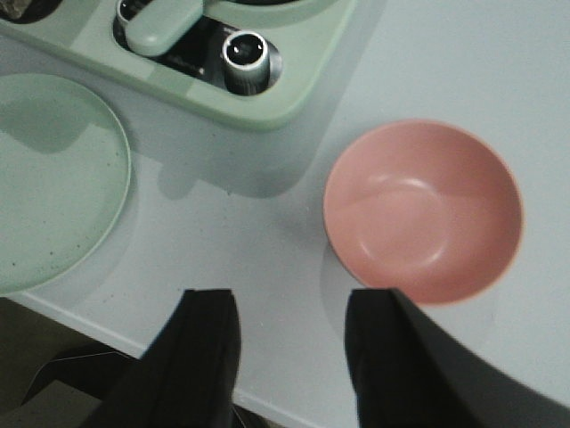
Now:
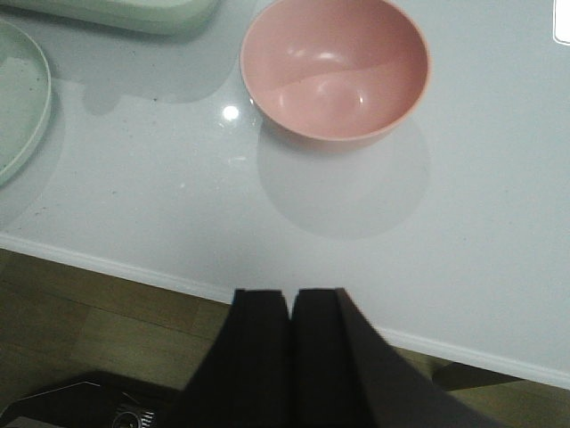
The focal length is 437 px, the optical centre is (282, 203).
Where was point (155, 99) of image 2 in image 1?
[229, 191]
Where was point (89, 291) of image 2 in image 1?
hidden
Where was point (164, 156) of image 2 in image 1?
[230, 257]
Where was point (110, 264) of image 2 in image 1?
hidden
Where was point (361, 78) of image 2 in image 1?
[441, 209]
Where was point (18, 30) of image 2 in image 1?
[103, 102]
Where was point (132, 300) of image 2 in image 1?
hidden
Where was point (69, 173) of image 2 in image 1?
[138, 261]
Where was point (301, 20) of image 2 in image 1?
[392, 149]
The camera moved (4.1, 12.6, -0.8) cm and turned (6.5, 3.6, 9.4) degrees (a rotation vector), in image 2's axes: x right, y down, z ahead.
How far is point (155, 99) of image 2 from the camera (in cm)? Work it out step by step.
Same point in image 1: (229, 191)
Lens distortion: small
With the camera's turn undone = (229, 191) rotated by (-6.5, -3.6, -9.4) degrees = (204, 252)
Shift in y = 252 − 99 = 153 px
Pixels from centre = 252 − 203 = 49 px
Depth = (focal length × move down − pixels from centre × move ahead) ÷ shift = (437 × 12.6 − 49 × (-0.8)) ÷ 153 = (5506.2 − (-39.2)) ÷ 153 = 5545.4 ÷ 153 = 36.2 cm
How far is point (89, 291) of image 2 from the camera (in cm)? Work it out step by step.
Same point in image 1: hidden, so can't triangulate
Depth ≈ 110.9 cm
